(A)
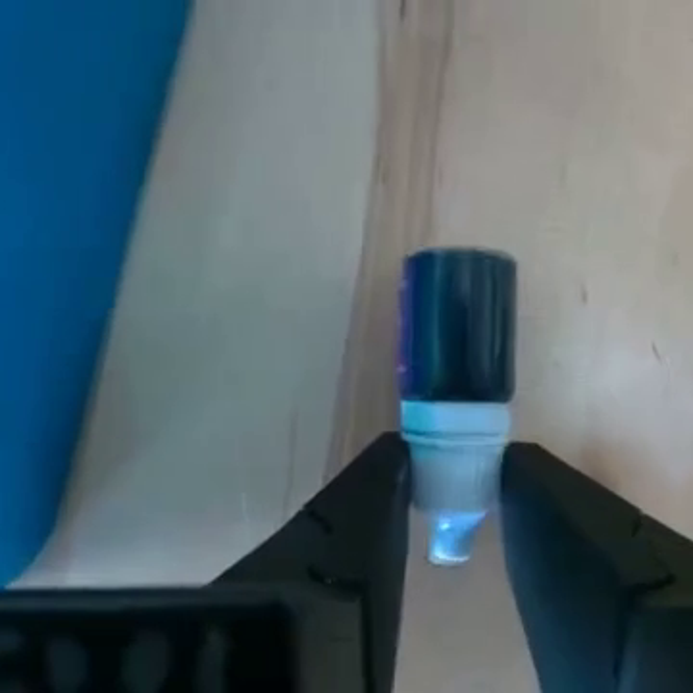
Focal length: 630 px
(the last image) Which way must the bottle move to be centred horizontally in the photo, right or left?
Left

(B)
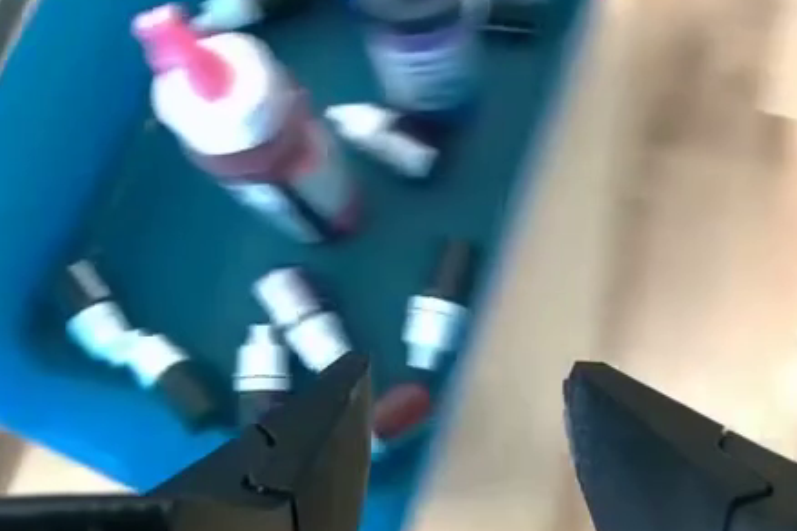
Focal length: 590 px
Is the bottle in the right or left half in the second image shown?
Left

